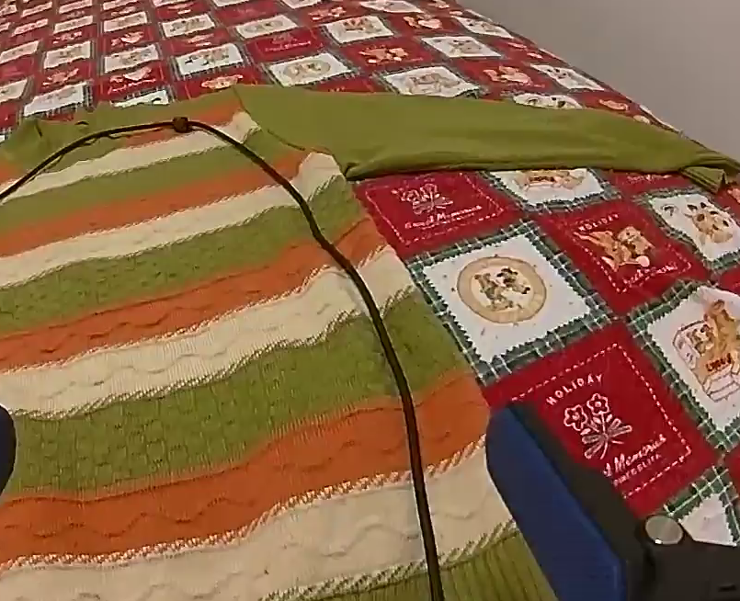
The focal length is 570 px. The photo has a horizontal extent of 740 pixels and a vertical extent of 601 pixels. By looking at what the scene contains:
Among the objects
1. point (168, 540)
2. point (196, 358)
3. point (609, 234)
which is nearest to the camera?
point (168, 540)

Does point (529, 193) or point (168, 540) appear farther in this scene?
point (529, 193)

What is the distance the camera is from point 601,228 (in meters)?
0.369

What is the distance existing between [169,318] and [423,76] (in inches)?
15.34

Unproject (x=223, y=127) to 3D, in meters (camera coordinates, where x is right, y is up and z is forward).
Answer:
(-0.128, 0.154, 0.477)

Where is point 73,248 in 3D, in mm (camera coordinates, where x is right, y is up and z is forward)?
(-205, 34, 354)

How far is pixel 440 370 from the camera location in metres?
0.277

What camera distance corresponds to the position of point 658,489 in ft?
0.768

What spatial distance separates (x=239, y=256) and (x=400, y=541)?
0.203 metres

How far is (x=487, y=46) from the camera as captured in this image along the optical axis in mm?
649

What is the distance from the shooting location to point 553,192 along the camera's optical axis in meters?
0.400

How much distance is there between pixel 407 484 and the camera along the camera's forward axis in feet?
0.784

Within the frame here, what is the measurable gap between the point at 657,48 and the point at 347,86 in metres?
1.187

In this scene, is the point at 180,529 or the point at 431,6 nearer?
the point at 180,529

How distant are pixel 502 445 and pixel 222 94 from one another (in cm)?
50.3

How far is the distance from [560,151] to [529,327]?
19.8 centimetres

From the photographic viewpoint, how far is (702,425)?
0.838 feet

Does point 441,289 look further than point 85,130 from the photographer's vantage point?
No

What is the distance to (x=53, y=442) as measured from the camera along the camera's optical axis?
0.240 meters

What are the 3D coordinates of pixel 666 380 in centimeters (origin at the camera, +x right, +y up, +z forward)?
(16.3, -4.6, 27.7)

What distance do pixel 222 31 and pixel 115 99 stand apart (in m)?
0.223

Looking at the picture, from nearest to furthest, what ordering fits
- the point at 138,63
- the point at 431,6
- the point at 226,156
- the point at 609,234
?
the point at 609,234 < the point at 226,156 < the point at 138,63 < the point at 431,6

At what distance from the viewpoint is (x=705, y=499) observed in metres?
0.227
